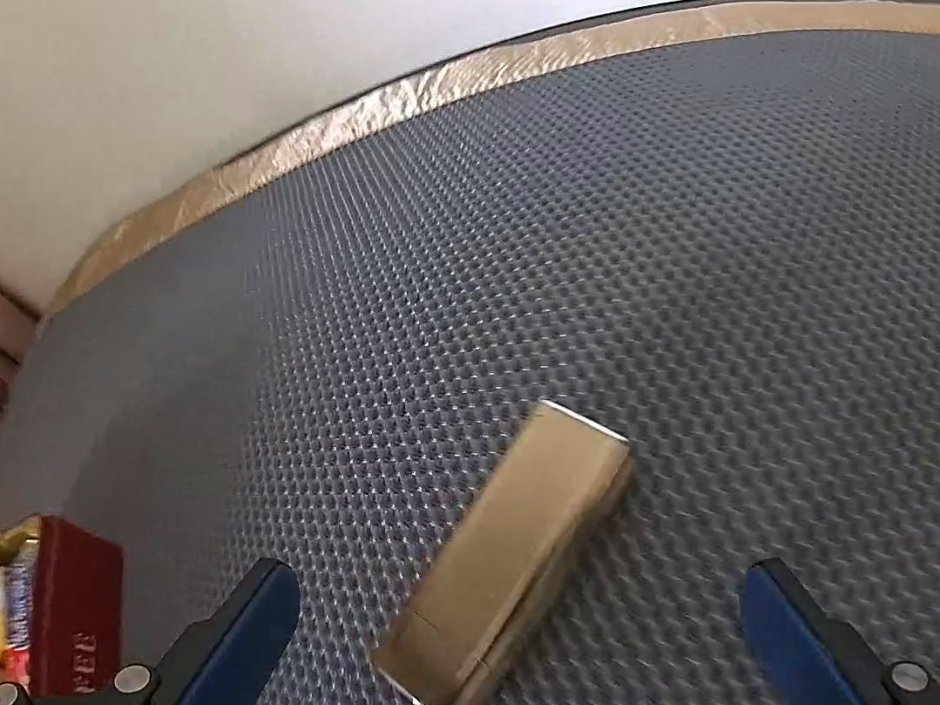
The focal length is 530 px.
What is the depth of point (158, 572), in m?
0.20
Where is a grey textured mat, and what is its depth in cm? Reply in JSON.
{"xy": [784, 254], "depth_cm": 16.4}
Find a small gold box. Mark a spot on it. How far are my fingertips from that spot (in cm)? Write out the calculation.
Where the fingertips would meet: pixel (517, 556), depth ≈ 12.9 cm
Small gold box: pixel (508, 557), depth ≈ 13.9 cm
Forward = object depth - fingertip depth = 13.9 - 12.9 = 1.0 cm
Right of the fingertips ≈ -0.2 cm
Down from the fingertips ≈ 0.3 cm
Total distance = √(forward² + right² + down²) = √(1.0² + (-0.2)² + 0.3²) = 1.1 cm
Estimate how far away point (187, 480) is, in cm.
21.4
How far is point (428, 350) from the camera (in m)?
0.20
